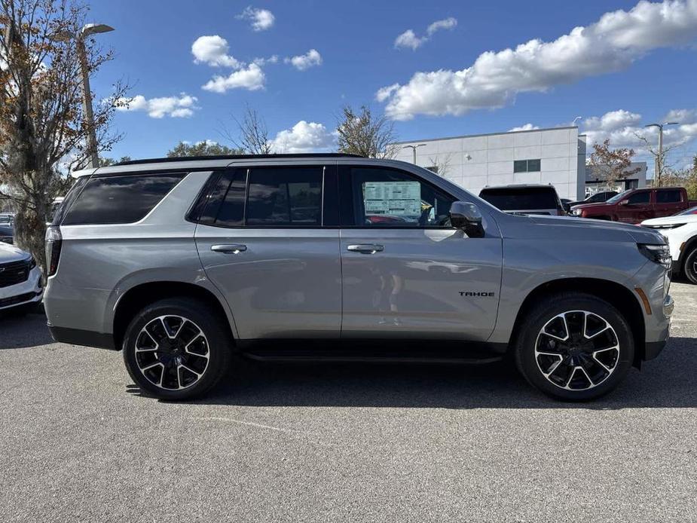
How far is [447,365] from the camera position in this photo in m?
4.58

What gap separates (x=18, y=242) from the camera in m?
8.80

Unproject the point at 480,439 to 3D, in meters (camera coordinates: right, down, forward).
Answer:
(0.89, 1.20, 3.19)

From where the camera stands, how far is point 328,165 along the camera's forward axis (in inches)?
154

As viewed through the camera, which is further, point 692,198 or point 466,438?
point 692,198

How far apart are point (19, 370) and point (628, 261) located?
18.7 ft

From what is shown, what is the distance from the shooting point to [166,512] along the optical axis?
2.49 m

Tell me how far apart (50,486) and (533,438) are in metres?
3.01

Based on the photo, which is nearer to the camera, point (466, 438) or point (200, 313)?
point (466, 438)

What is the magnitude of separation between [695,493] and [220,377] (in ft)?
10.6

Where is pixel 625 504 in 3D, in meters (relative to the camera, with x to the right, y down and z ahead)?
(1.45, 1.27, 2.47)

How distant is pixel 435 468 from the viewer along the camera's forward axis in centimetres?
286

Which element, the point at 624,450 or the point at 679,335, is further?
the point at 679,335

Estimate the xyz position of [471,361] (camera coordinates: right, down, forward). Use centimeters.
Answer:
(95, 77, 365)

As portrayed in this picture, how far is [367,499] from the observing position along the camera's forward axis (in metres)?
2.57

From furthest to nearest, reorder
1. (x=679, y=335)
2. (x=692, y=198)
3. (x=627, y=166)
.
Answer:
(x=627, y=166) > (x=692, y=198) > (x=679, y=335)

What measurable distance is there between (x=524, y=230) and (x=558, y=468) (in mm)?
1688

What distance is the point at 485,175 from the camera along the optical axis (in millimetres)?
43875

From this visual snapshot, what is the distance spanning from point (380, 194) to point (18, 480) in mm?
3088

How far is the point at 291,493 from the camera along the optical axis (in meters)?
2.63

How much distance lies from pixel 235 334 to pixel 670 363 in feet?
13.4

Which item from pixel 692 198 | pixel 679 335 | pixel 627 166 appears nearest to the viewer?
pixel 679 335

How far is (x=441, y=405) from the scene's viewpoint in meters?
3.73
